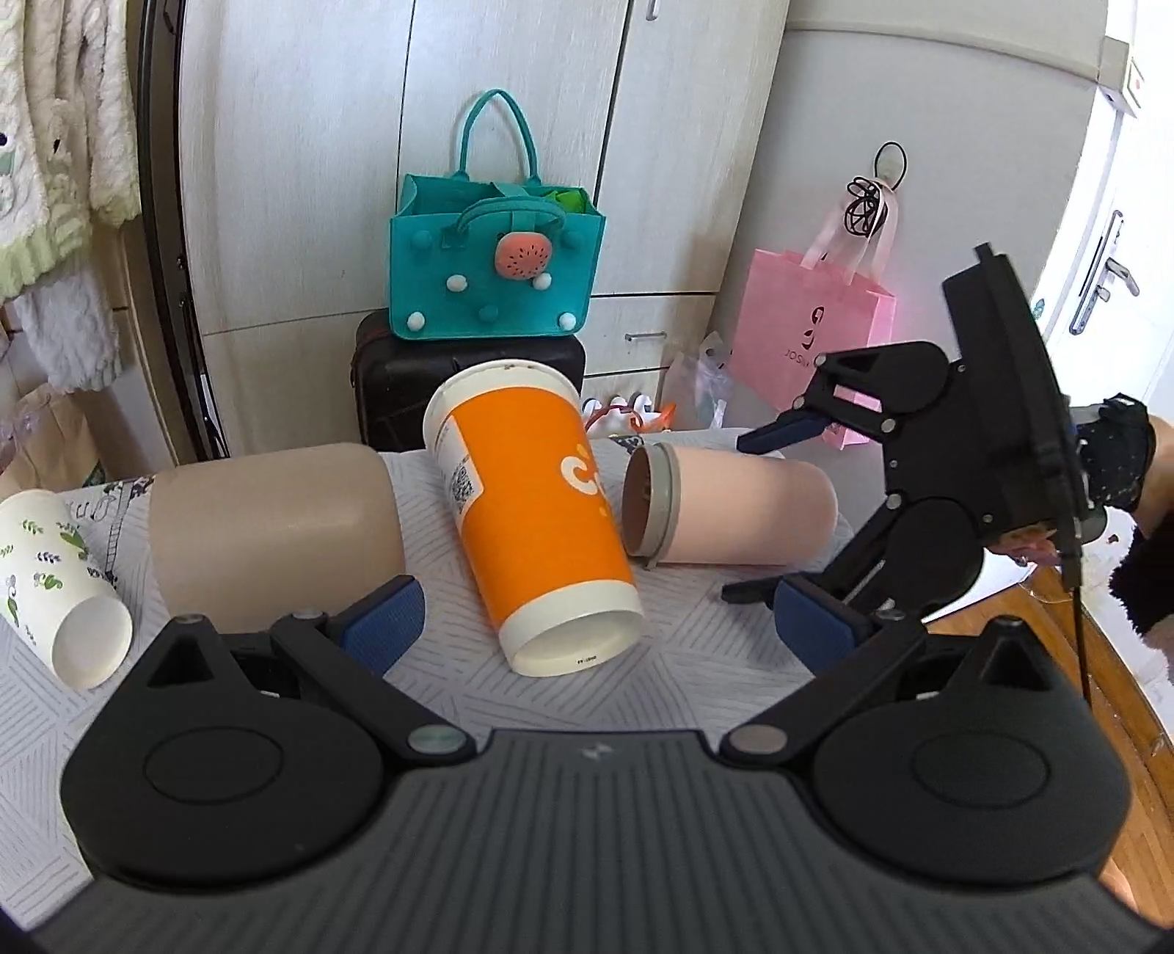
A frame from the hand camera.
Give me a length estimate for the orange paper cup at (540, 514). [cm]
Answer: Roughly 15.1 centimeters
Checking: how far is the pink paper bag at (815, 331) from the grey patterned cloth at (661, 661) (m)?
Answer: Roughly 0.738 meters
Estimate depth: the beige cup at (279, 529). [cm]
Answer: Roughly 18.1 centimeters
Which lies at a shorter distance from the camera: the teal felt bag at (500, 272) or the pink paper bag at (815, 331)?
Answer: The teal felt bag
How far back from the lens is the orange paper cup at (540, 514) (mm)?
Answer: Roughly 216 millimeters
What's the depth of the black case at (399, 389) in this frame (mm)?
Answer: Roughly 734 millimeters
